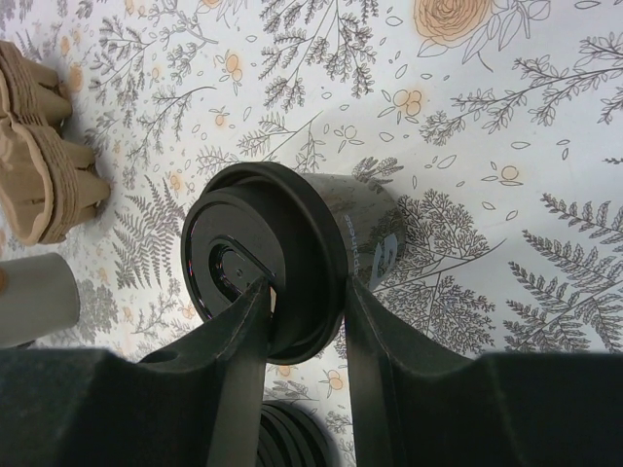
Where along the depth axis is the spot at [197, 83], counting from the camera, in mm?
306 mm

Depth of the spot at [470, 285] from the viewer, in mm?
212 mm

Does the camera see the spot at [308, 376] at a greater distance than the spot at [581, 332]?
Yes

